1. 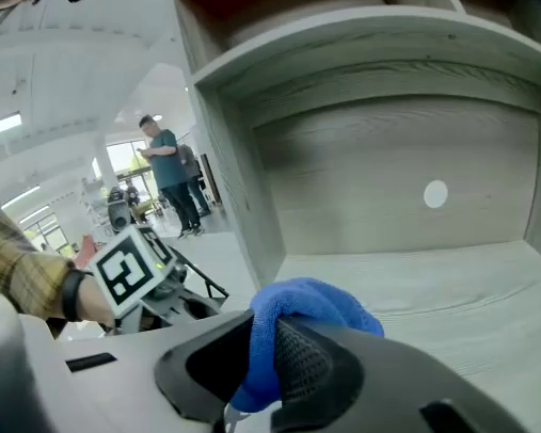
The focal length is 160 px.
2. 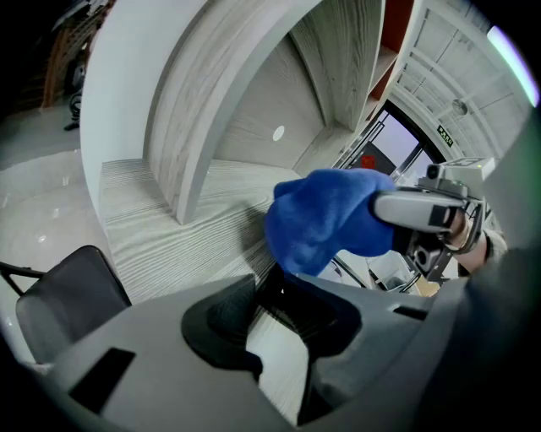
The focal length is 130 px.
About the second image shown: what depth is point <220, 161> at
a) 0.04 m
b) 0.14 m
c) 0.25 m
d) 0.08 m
c) 0.25 m
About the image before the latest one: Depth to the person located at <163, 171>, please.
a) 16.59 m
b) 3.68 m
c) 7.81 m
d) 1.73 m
d) 1.73 m
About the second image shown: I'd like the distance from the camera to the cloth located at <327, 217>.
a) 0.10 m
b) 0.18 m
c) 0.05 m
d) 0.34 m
a) 0.10 m
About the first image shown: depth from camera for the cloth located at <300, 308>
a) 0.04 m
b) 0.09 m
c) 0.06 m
b) 0.09 m
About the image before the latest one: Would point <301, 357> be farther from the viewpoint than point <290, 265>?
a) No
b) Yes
a) No
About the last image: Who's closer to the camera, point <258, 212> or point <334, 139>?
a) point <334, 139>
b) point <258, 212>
b) point <258, 212>
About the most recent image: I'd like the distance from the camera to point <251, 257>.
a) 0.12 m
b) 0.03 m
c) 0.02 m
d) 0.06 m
a) 0.12 m
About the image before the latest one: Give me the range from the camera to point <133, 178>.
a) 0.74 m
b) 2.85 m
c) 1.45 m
b) 2.85 m
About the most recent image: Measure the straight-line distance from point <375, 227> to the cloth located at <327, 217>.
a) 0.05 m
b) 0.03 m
a) 0.05 m
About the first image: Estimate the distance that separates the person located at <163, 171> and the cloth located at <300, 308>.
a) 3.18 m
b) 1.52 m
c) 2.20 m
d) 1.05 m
c) 2.20 m
